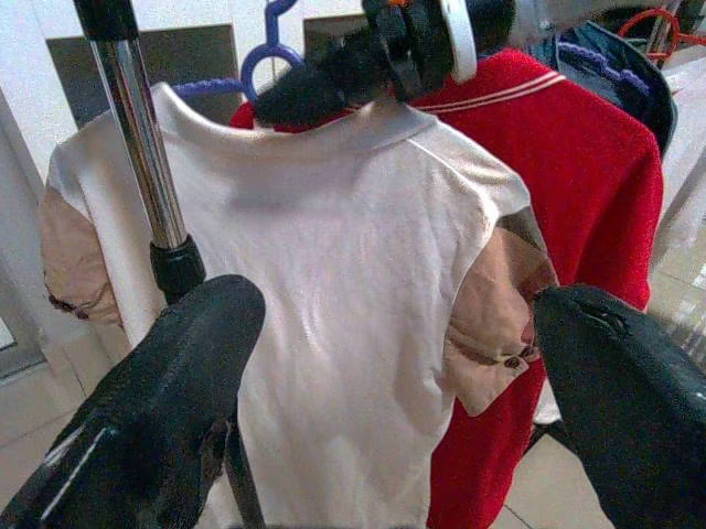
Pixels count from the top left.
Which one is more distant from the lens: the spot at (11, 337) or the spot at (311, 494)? the spot at (11, 337)
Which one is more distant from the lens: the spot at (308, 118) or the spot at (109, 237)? the spot at (109, 237)
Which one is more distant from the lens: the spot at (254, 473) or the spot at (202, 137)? the spot at (254, 473)
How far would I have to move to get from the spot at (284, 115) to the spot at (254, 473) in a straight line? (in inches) 14.5 inches
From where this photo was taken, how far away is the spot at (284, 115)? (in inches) 10.7 inches
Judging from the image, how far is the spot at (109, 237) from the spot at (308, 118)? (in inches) 6.7 inches
